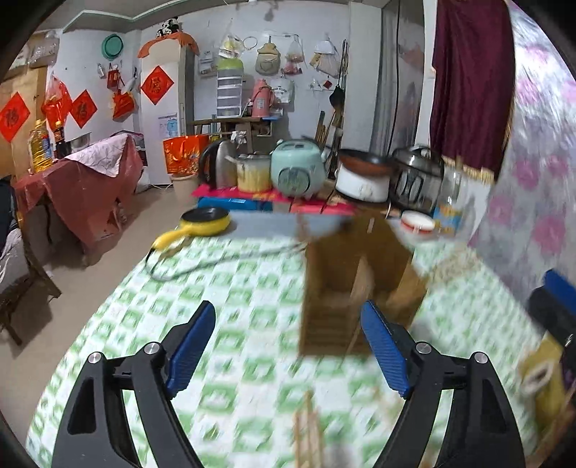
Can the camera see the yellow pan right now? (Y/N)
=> Y
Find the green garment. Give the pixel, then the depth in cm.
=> not in frame
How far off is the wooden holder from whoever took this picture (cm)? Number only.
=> 28
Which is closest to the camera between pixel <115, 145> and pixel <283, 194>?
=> pixel <283, 194>
